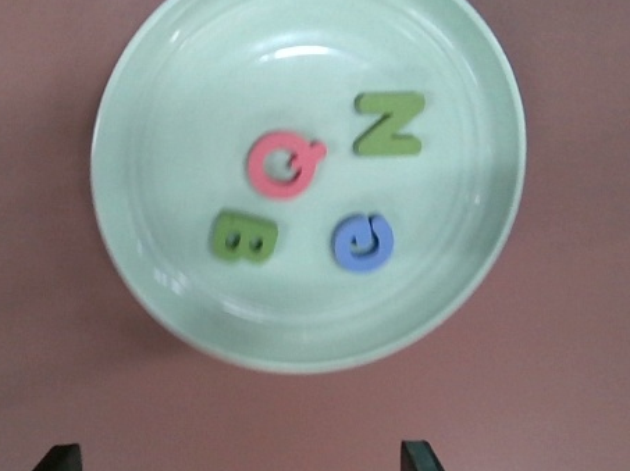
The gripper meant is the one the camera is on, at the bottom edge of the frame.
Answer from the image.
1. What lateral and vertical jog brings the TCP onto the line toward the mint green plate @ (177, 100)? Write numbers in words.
left three centimetres, then up twelve centimetres
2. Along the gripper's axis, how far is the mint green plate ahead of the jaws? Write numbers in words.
ten centimetres
